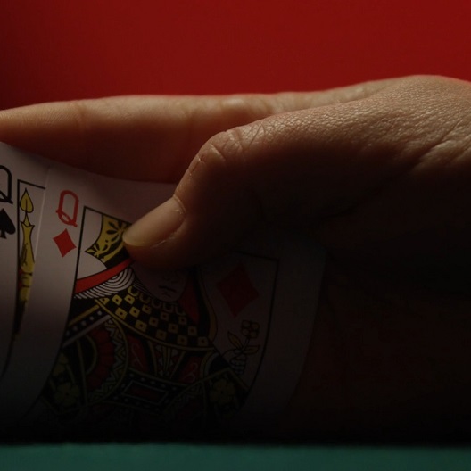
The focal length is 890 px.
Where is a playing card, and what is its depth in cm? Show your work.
Position in the image: (149, 325)
Opposite edges: (20, 331), (313, 318)
Size in the image = √((313 − 20)² + (331 − 318)²) = 293 px
Actual size ≈ 6.0 cm
Distance = focal length × actual size / size in the image = 890 × 6.0 / 293 = 18.2 cm
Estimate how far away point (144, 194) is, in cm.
19.5
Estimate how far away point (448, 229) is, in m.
0.182
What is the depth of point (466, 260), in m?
0.188
